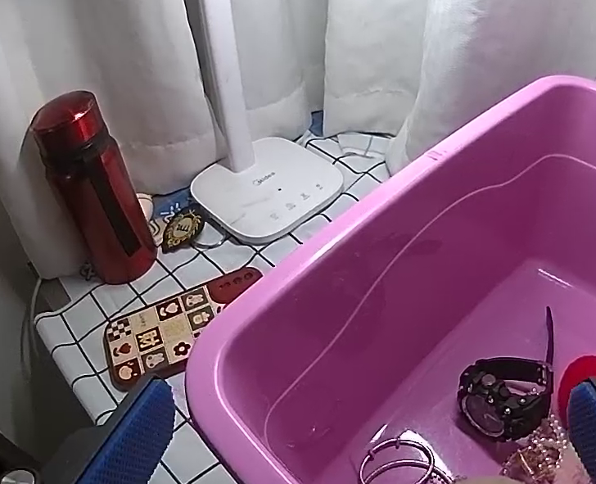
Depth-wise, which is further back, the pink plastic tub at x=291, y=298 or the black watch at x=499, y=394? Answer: I'd go with the black watch.
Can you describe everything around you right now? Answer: My blue-padded gripper is over a table with a black-and-white grid cloth, next to a big pink tub holding a black watch, some bangles and other small accessories. Beside the tub are a patterned flat case, a red flask and the white base of a lamp. White curtains hang behind them.
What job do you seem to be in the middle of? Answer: I seem to be sorting or picking up accessories at a plastic tub, though I can't tell whether they're going in or coming out.
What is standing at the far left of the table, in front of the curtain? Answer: It's a shiny red bottle, like a thermos flask, with a black strip down its side.
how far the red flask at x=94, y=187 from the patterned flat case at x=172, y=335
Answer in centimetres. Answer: My estimate is 14.6 cm.
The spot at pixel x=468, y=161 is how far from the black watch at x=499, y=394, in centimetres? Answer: It's about 15.4 cm.
